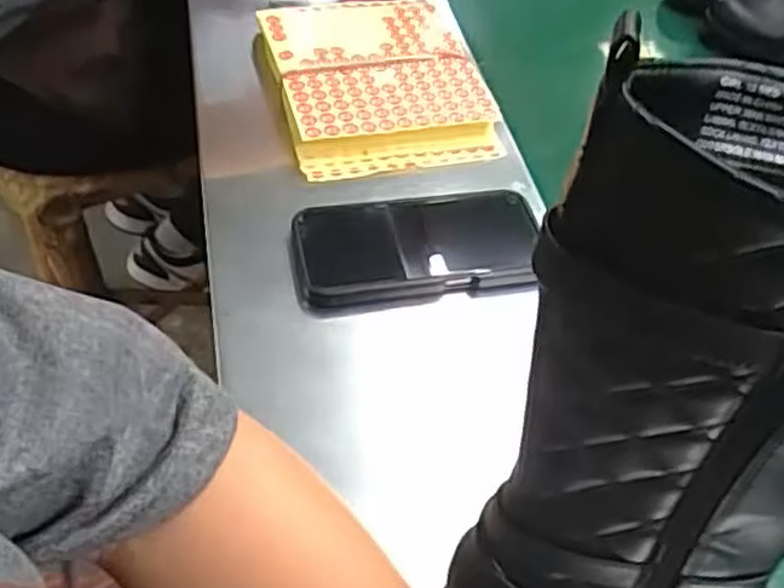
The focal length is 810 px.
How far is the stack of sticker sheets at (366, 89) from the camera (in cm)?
66.6
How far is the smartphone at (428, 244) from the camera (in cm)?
54.8
